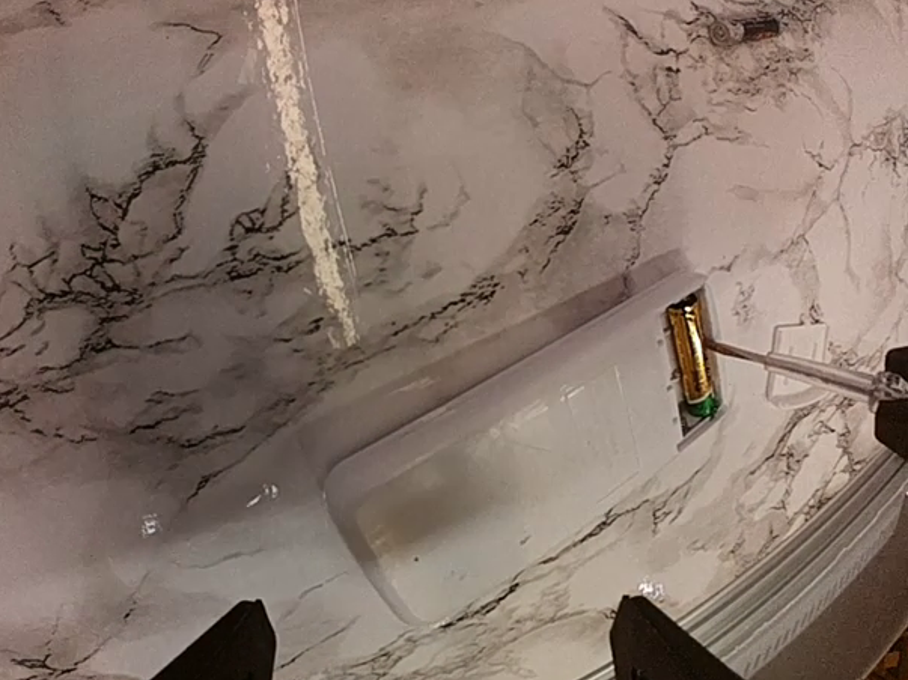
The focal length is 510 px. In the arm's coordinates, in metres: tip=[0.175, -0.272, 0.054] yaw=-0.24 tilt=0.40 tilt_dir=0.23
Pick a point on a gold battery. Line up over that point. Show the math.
Gold battery: at (687, 312)
Where the gripper would land: (400, 555)
Offset right in the image ≈ 0.097 m
Offset up in the image ≈ 0.054 m
Image right, in the arm's axes = (cos(yaw), sin(yaw)) = (cos(-0.24), sin(-0.24)) = (0.971, -0.238)
Image up, in the arm's axes = (-sin(yaw), cos(yaw)) = (0.238, 0.971)
Move = offset right · image right + offset up · image up = 0.097 · (0.971, -0.238) + 0.054 · (0.238, 0.971) = (0.107, 0.029) m
New position = tip + move = (0.175, -0.272) + (0.107, 0.029) = (0.282, -0.243) m
Distance to move = √(0.107² + 0.029²) = 0.111 m
Already lined up (within 0.02 m)? 0.111 ≥ 0.02, so no
